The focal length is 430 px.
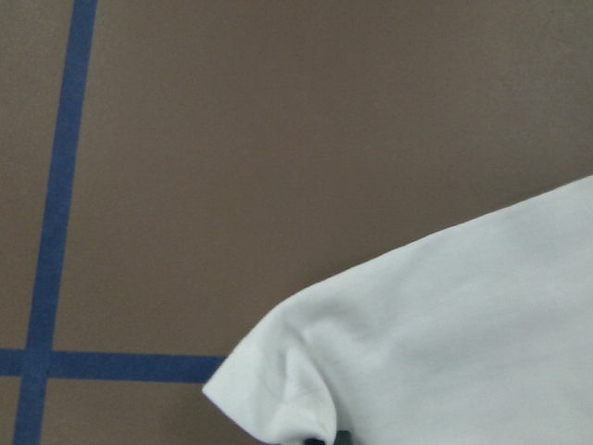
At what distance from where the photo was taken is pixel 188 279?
167mm

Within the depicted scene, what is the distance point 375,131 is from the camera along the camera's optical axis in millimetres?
179

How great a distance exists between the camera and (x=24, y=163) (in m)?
0.172

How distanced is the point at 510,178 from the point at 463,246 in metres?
0.036

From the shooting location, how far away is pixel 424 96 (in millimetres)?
182

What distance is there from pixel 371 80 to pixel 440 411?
13.4cm

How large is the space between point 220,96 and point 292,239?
0.219 feet

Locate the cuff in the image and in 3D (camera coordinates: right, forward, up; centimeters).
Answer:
(279,390), at (-0.6, 15.8, -6.1)

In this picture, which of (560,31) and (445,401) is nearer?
(445,401)

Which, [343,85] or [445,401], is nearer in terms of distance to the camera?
[445,401]

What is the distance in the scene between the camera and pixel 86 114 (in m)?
0.176

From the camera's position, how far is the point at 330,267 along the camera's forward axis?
0.169 metres

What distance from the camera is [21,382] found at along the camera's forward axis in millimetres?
159

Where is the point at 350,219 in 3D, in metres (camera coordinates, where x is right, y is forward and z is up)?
(0.021, 0.172, 0.002)

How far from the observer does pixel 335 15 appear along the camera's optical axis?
186mm

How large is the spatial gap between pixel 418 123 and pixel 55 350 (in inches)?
6.62

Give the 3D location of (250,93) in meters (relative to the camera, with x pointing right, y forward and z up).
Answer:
(-0.019, 0.180, 0.055)
